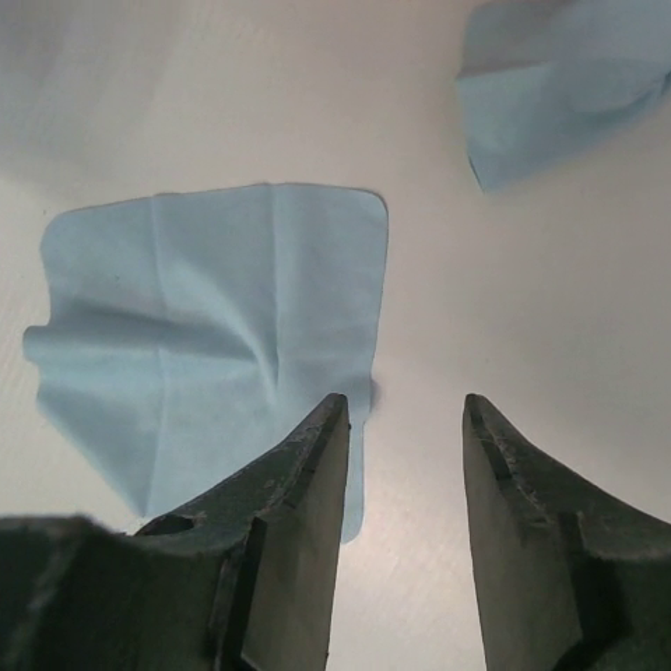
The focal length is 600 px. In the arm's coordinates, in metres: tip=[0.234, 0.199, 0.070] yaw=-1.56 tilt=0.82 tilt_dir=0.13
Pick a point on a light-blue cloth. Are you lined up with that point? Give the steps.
Light-blue cloth: at (215, 285)
Where the gripper would land, going straight down: (430, 369)
Gap right in the picture ≈ -0.080 m
Gap up in the picture ≈ 0.030 m
Picture right, in the arm's axes = (cos(yaw), sin(yaw)) = (cos(-1.56), sin(-1.56)) = (0.011, -1.000)
Picture up, in the arm's axes = (-sin(yaw), cos(yaw)) = (1.000, 0.011)
Move = gap right · picture right + gap up · picture up = -0.080 · (0.011, -1.000) + 0.030 · (1.000, 0.011) = (0.029, 0.080) m
New position = tip + move = (0.234, 0.199) + (0.029, 0.080) = (0.263, 0.279) m
Distance to move = √(0.029² + 0.080²) = 0.085 m
Lined up (within 0.02 m)? 0.085 ≥ 0.02, so no
